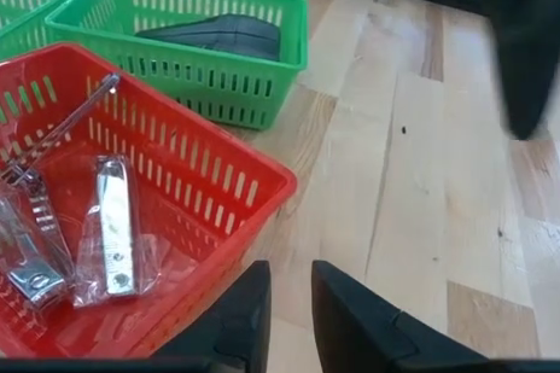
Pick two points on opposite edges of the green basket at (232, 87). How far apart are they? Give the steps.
Actual size ≈ 14.7 cm
Edge pixels: (47, 23), (304, 67)
Apparent size = √((304 − 47)² + (67 − 23)²) = 261 px
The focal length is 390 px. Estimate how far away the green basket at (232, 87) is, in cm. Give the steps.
Distance from the camera = focal length × actual size / apparent size = 390 × 14.7 / 261 = 22.0 cm
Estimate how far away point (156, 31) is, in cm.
28.8
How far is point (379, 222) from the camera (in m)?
0.231
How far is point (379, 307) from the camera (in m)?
0.076
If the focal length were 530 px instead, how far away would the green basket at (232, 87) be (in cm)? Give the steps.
Distance from the camera = focal length × actual size / apparent size = 530 × 14.7 / 261 = 29.9 cm
